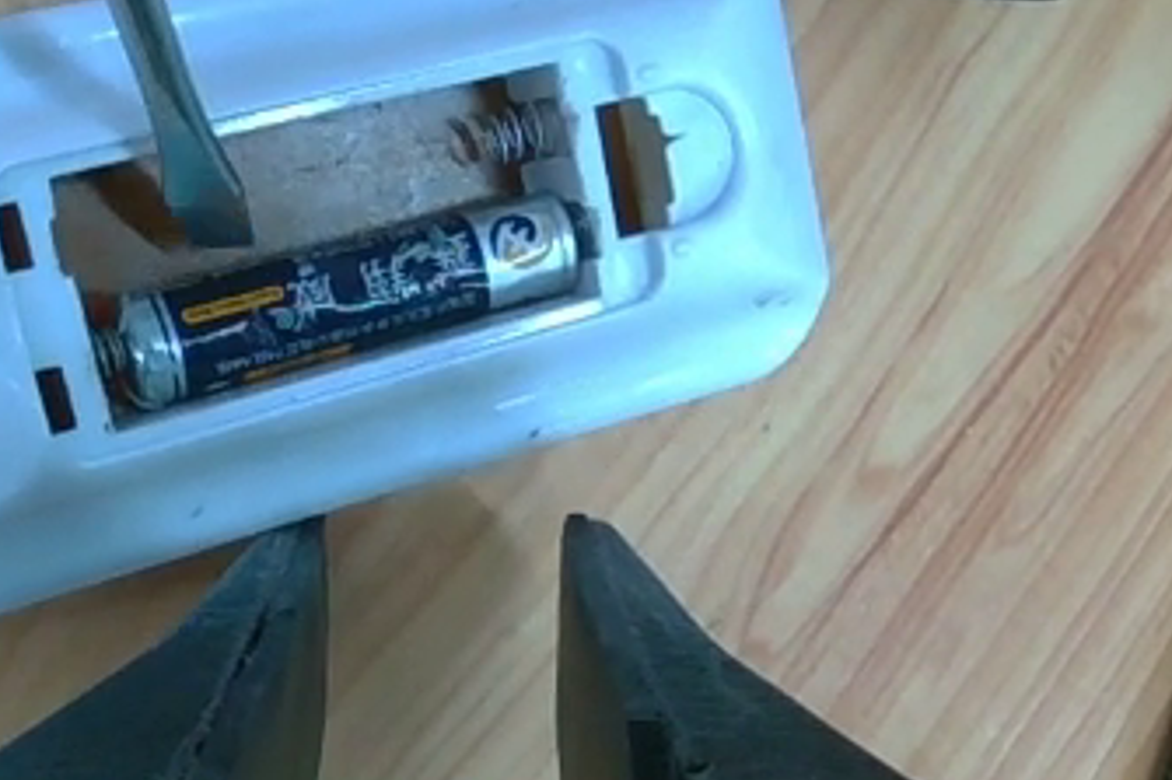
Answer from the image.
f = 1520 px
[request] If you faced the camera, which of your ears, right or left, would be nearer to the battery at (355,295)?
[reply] Right.
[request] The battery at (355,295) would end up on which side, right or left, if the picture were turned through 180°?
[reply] Right.
